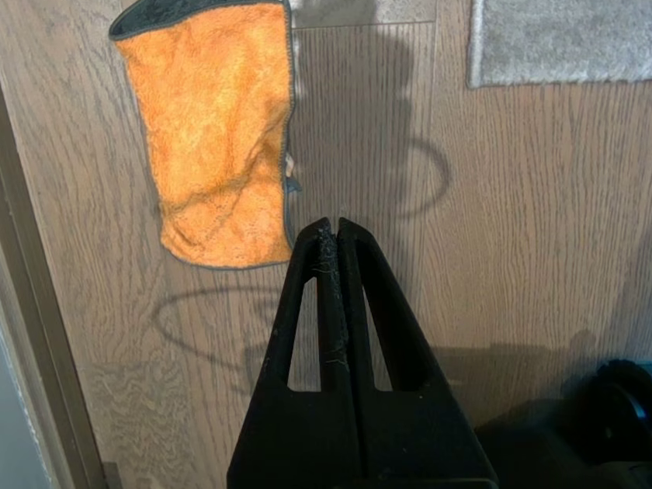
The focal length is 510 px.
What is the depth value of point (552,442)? 488 millimeters
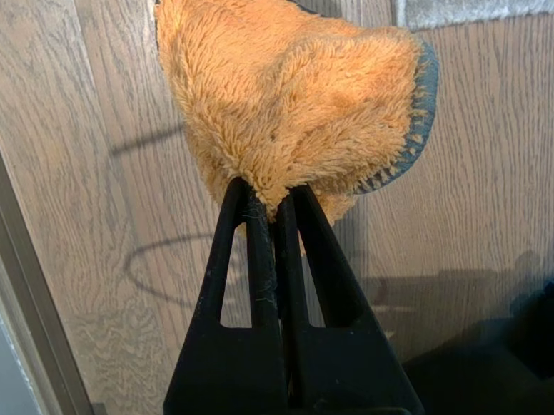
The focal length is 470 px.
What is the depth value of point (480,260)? 539 millimeters
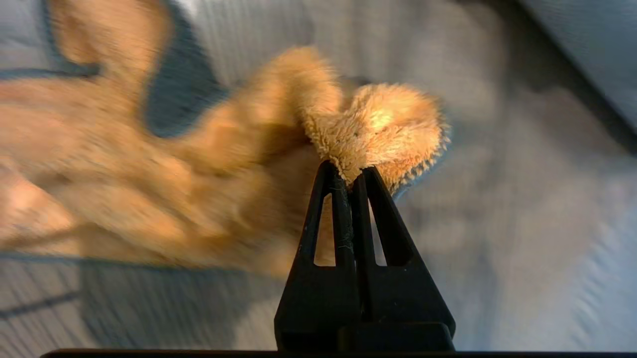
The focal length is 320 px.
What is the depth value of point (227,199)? 170 millimeters
